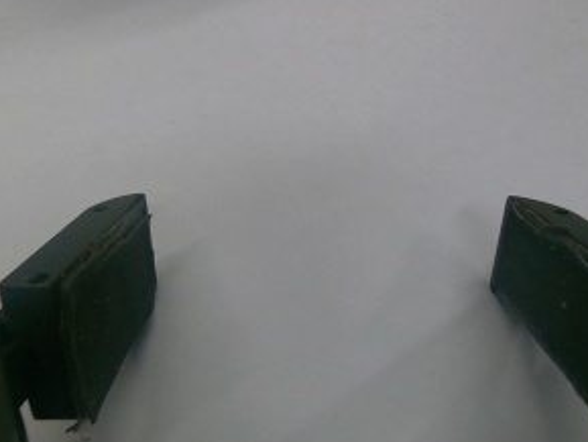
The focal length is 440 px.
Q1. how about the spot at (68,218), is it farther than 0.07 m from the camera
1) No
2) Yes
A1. 2

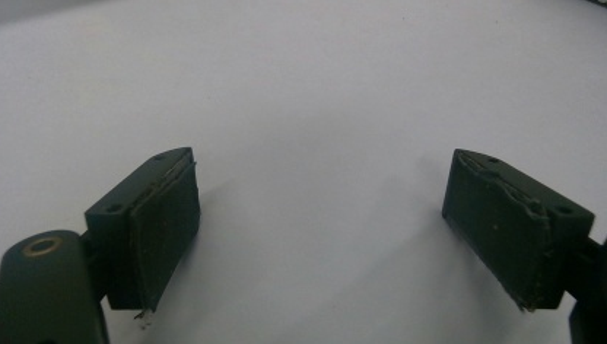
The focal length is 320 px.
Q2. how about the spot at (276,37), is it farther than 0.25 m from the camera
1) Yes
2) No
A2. 2

